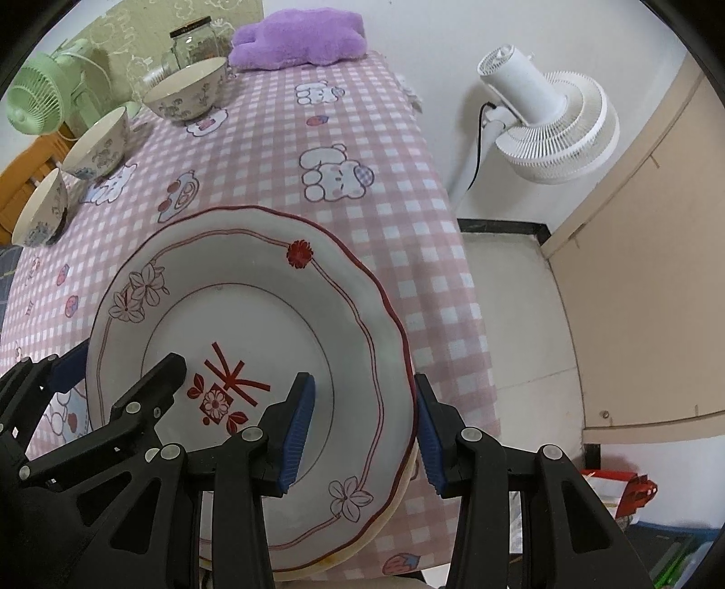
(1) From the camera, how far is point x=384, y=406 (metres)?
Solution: 0.105
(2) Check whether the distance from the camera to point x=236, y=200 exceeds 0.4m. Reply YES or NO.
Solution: NO
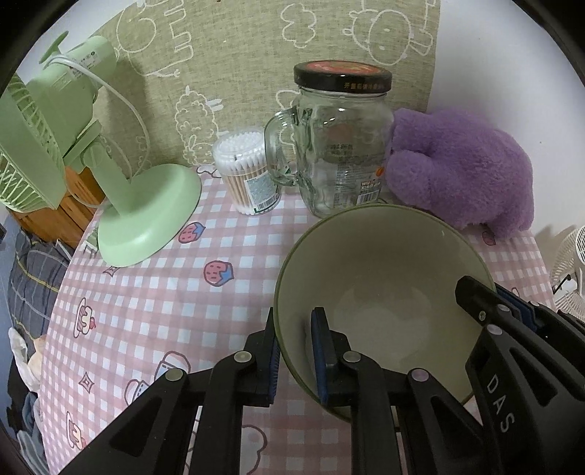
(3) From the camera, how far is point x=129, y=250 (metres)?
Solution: 0.204
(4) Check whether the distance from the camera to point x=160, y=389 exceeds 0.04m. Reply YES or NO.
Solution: YES
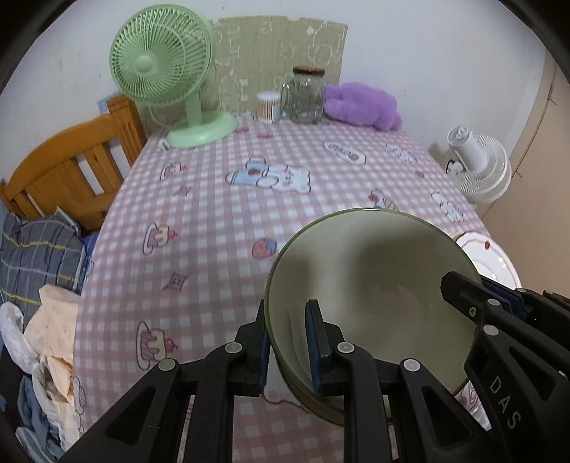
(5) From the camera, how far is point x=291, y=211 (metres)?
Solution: 0.292
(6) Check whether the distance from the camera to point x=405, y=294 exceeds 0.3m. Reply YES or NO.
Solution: NO
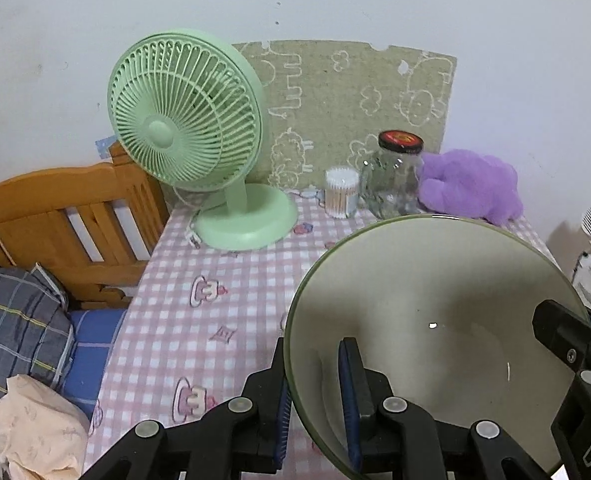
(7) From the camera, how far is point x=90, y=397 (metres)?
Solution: 0.539
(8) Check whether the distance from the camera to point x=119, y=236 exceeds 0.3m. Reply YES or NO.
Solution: YES
